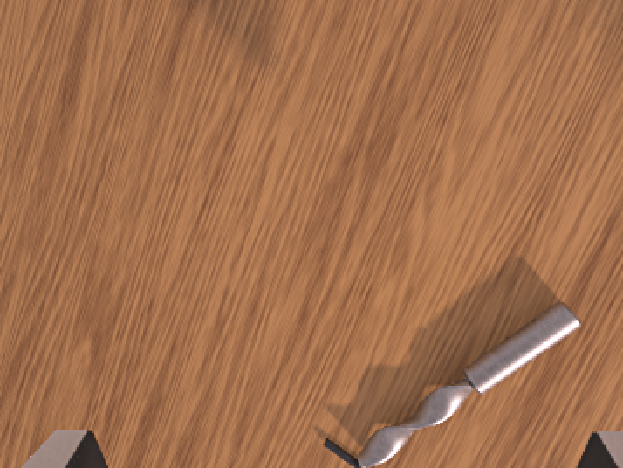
Is the spot at x=452, y=240 less than 30cm away from where the picture was taken?
yes
Tell which is farther away: the spot at x=459, y=257 or the spot at x=20, y=416. Answer in a sentence.
The spot at x=20, y=416 is more distant.
The spot at x=20, y=416 to the spot at x=246, y=372, how far? No need to be exact. Answer in a sentence.
My estimate is 12cm.
Depth reading at the spot at x=529, y=133? No need to be exact. Answer in a sentence.
That's 14cm.
What is the depth value of the spot at x=246, y=372? No need to be exact. Tell me briefly.
Around 18cm.
Can you tell if the spot at x=435, y=435 is more than 30cm away from the camera?
no
Give an estimate of the distance between the spot at x=435, y=435 and the spot at x=424, y=264. No need to be exact. Tell me briefly.
Around 7cm, point to point.
